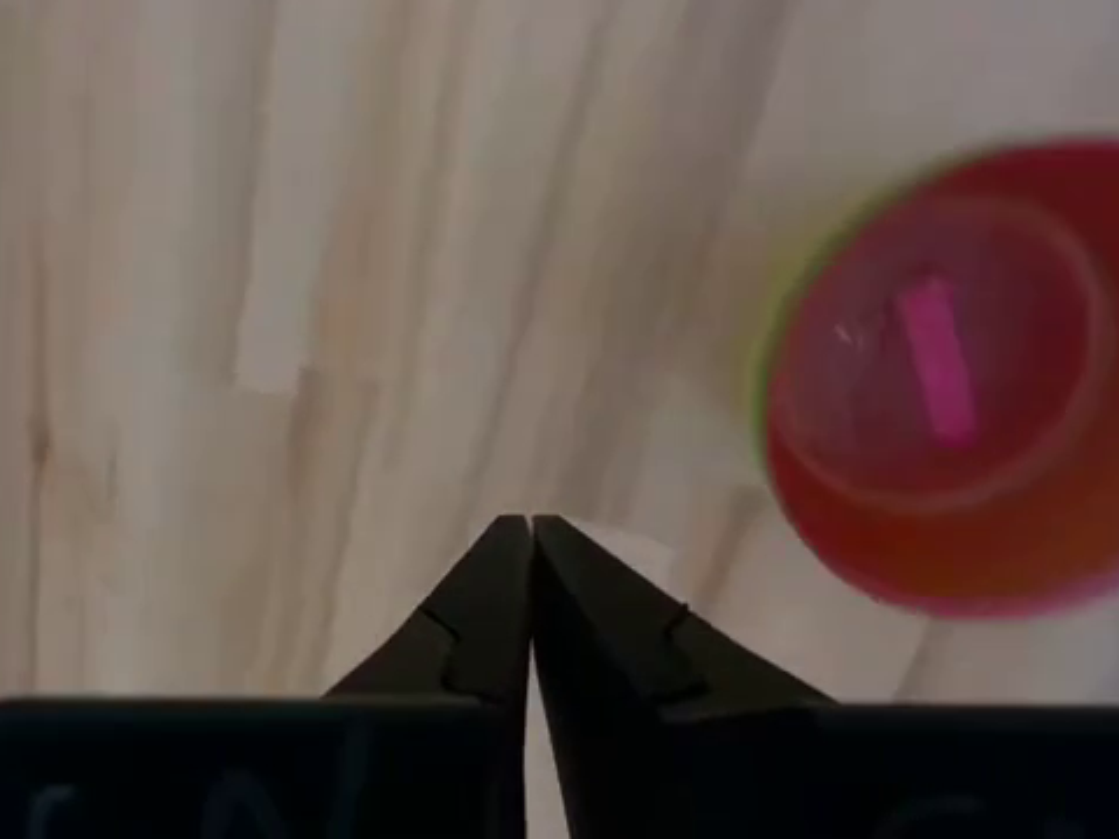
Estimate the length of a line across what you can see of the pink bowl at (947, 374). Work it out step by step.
Actual size: about 13.6 cm
Edge pixels: (988, 154), (988, 611)
Apparent size = 611 - 154 = 457 px
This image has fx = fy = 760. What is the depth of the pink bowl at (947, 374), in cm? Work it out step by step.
Depth = focal length * actual size / apparent size = 760 * 13.6 / 457 = 22.6 cm
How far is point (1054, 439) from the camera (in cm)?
23.2
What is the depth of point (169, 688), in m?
0.29
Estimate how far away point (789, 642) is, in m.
0.26
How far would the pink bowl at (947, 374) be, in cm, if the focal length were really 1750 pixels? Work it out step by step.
Depth = focal length * actual size / apparent size = 1750 * 13.6 / 457 = 52.1 cm
